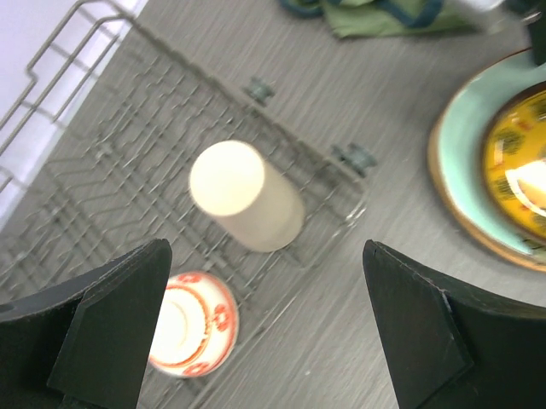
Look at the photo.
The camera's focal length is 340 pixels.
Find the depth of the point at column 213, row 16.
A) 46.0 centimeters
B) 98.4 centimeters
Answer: A)
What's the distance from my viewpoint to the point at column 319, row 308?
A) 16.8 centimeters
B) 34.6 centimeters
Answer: B)
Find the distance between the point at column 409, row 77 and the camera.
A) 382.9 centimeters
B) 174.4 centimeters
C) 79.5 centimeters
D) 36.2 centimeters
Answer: D)
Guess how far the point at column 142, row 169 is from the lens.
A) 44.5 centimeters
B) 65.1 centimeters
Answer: A)
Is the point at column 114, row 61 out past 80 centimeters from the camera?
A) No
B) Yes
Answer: A)
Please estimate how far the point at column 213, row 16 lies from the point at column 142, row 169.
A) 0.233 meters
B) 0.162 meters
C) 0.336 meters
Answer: A)
